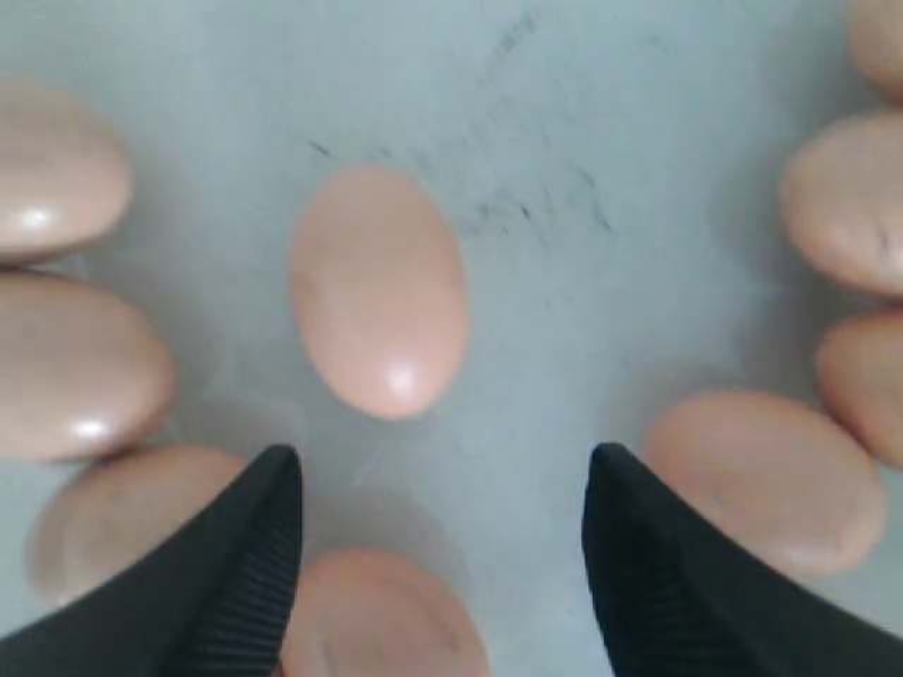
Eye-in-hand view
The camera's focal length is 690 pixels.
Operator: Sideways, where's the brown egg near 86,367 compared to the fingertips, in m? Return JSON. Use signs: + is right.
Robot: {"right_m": -0.080}
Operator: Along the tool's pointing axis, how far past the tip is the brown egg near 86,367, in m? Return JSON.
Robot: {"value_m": 0.042}
